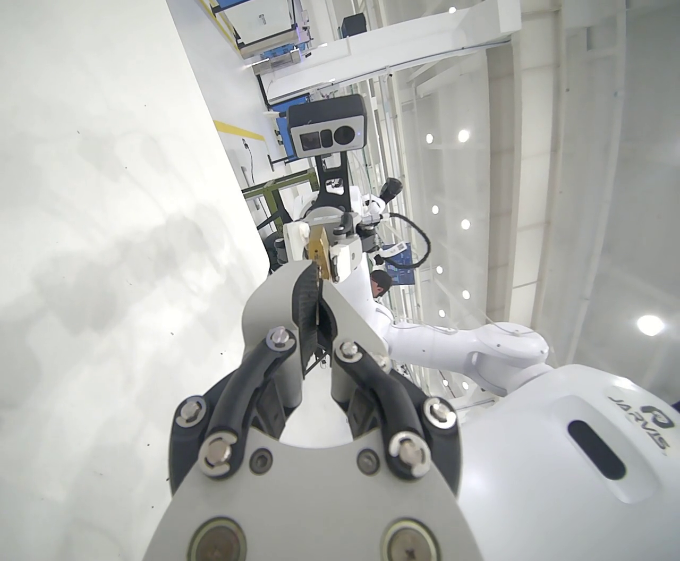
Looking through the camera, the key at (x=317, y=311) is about 12.0 cm away.
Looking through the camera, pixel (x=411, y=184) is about 522.1 cm away.
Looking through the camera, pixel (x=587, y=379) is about 31.2 cm away.
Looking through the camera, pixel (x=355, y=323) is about 10.2 cm away.
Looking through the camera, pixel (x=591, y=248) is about 257.0 cm away.
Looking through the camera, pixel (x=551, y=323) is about 345.4 cm away.
